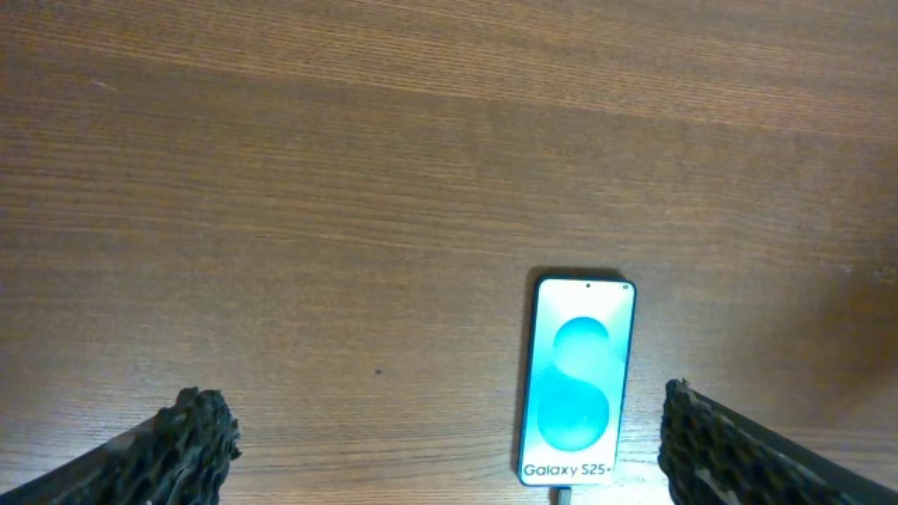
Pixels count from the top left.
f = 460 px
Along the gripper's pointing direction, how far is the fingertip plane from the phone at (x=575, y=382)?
around 18.5 centimetres

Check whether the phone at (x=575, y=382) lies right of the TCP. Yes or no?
yes

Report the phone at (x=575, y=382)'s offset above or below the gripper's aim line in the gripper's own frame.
15.7 centimetres down

